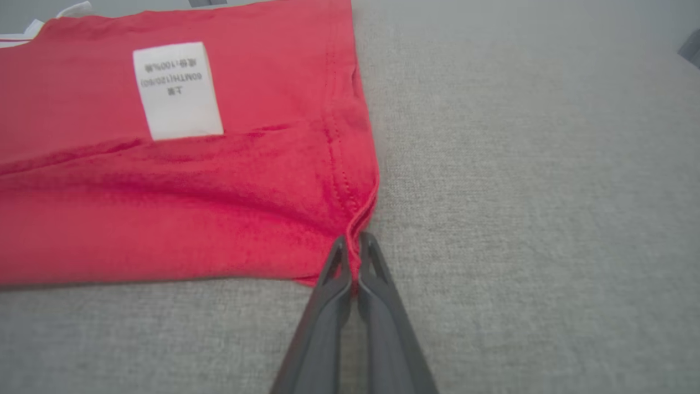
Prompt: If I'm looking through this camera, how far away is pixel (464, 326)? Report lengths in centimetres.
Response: 8.4 cm, roughly.

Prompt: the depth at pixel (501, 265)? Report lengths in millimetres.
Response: Approximately 95 mm.

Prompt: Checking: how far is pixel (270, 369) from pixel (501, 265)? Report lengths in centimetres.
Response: About 8.1 cm, straight-line.

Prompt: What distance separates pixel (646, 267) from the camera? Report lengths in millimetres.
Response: The camera is 92 mm from pixel (646, 267).

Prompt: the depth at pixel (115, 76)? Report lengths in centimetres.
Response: About 16.1 cm.

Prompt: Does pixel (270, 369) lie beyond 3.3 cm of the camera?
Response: Yes

